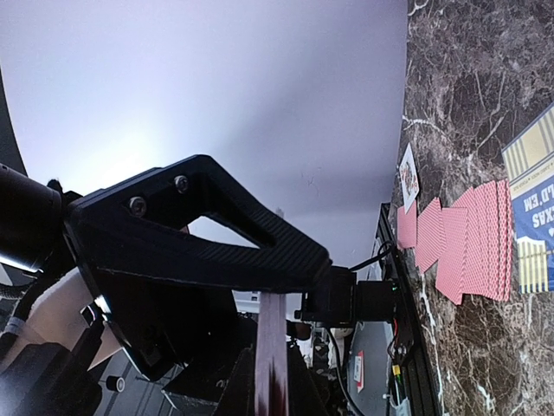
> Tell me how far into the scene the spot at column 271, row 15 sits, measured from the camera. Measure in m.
0.403m.
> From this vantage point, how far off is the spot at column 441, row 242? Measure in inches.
11.0in.
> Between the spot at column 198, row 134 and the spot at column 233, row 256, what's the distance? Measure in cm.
49.1cm.
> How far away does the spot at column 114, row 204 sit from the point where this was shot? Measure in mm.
95mm.
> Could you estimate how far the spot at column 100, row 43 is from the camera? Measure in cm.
44.8cm.
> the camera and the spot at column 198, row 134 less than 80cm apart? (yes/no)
Yes.
